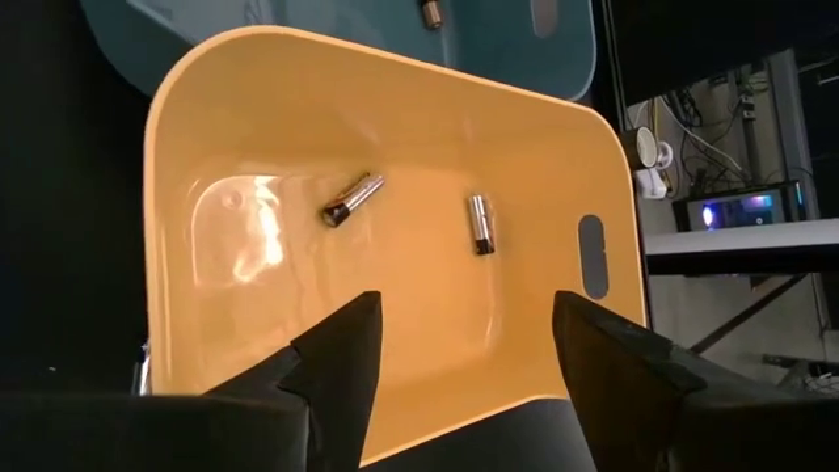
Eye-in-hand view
The yellow bin at (292, 109) doesn't move, so does the silver-and-black battery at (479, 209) have to travel farther from the camera or closer to the camera to get to it?
closer

Is the silver-and-black battery to the right of the yellow bin at (292, 109) or to the left of it, in the image?
right

Which way in the image, up or down, should the robot move the silver-and-black battery to put it at the yellow bin at (292, 109)?
up

